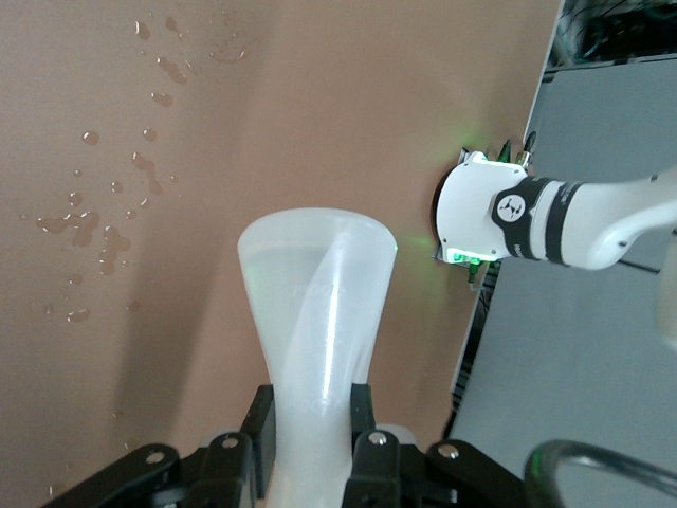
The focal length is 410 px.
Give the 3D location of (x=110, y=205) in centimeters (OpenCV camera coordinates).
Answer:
(-18.4, -4.0, 32.4)

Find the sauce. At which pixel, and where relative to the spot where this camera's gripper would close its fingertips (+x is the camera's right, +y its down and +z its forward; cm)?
(315,306), offset (0.1, -4.1, -0.9)

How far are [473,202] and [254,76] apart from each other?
357 millimetres

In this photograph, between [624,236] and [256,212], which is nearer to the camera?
[256,212]

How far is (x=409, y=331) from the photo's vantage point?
0.66 meters

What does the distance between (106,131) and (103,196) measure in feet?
0.16

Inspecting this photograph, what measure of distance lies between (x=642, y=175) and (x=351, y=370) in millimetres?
1342

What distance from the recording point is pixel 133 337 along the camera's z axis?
359 millimetres

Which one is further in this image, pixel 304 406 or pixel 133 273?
pixel 133 273

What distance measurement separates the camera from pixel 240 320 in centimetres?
43.3

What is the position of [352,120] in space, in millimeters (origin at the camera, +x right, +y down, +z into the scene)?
(14, -160, 482)

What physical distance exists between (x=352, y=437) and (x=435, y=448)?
0.03 meters

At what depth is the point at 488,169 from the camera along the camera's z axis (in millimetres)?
618

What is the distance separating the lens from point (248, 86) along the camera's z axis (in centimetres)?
38.1

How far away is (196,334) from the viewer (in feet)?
1.31

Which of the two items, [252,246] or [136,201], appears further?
[136,201]

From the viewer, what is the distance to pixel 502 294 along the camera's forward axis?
1.37 meters

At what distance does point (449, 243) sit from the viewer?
64.0cm
